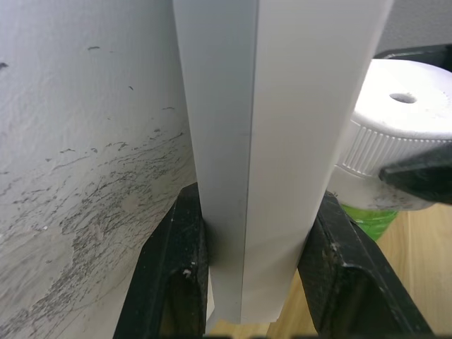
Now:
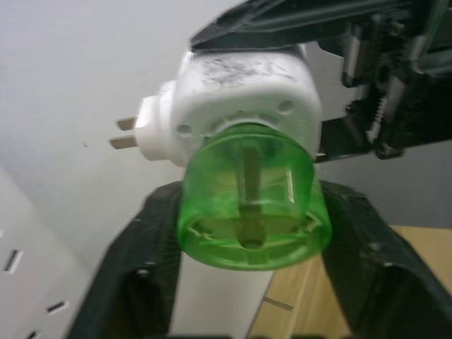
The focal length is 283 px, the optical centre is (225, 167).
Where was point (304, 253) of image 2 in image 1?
moved
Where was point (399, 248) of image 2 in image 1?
on the gripper
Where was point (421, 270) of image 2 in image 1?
on the gripper
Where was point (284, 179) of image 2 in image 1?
out of view
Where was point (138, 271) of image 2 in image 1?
on the gripper
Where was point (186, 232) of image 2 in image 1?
moved
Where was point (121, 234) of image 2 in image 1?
on the gripper
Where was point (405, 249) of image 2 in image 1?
on the gripper
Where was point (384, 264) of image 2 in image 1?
on the gripper
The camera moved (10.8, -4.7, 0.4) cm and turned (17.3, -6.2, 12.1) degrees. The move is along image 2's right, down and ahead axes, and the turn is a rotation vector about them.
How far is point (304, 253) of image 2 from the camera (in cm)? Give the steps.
Match in image 1: it moved, so can't triangulate
Depth by eye: about 7.9 cm
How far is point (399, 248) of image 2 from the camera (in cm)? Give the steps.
Match in image 1: it moves with the camera, so can't triangulate
Depth by eye: about 6.2 cm
